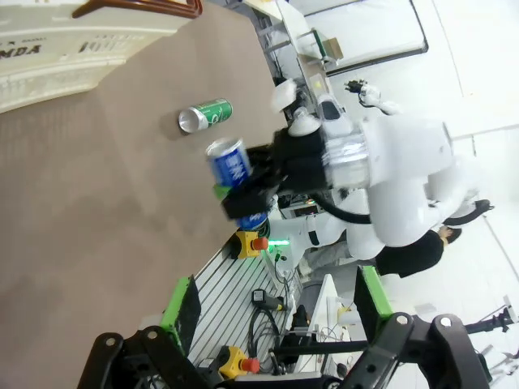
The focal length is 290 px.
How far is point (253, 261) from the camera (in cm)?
94.0
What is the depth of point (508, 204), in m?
3.35
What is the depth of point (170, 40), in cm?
53.3
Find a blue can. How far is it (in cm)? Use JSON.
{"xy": [230, 165], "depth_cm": 38.1}
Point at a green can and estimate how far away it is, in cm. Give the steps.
Position in the image: (204, 116)
Opposite edges: (201, 103), (209, 127)
Size in the image = √((209 - 201)² + (127 - 103)²) = 25 px
Real size ≈ 4.8 cm
Depth = focal length × real size / size in the image = 290 × 4.8 / 25 = 55.7 cm
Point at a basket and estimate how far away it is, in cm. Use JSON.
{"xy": [48, 44], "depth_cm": 17.2}
